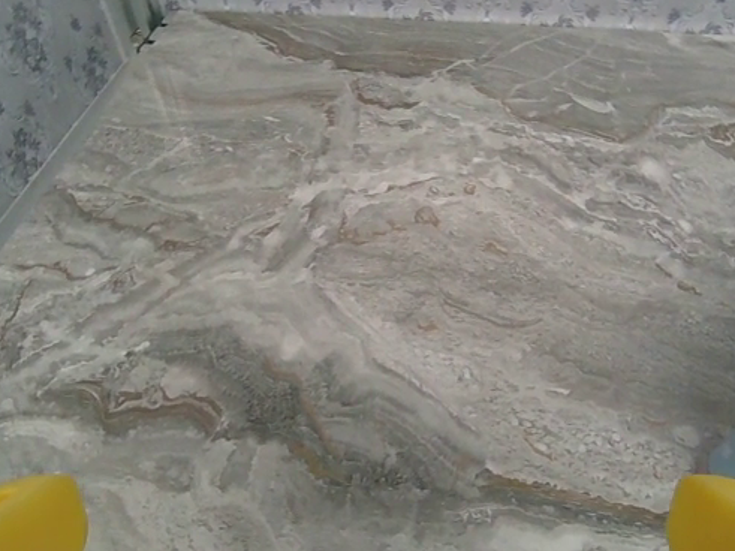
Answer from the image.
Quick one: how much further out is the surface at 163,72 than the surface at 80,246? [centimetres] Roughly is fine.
Roughly 11 cm farther from the camera.

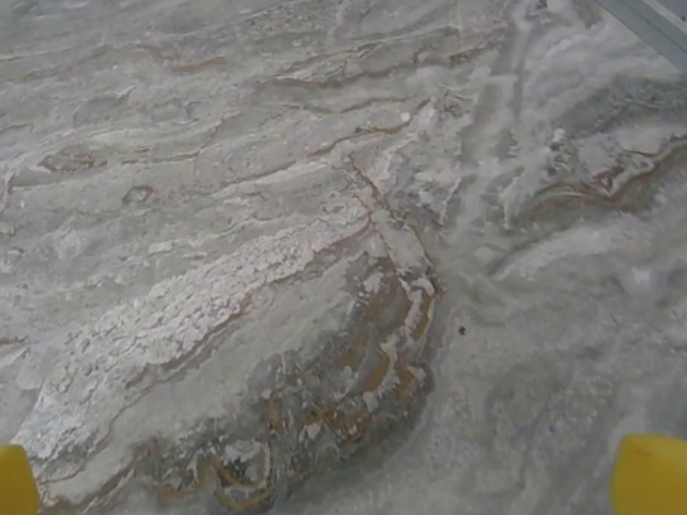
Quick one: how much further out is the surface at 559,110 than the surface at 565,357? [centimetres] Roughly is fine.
Roughly 6 cm farther from the camera.

